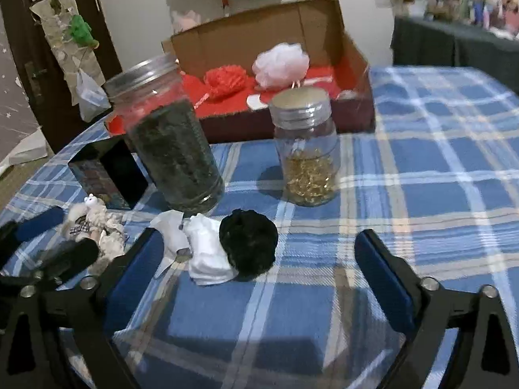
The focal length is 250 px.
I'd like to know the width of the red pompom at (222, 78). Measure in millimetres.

52 millimetres

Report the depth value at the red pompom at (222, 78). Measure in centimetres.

38.5 centimetres

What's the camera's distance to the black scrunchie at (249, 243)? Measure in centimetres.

13.4 centimetres

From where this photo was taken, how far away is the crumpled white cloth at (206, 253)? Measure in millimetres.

143 millimetres

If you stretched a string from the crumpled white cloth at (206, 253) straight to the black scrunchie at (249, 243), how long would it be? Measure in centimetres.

3.1 centimetres

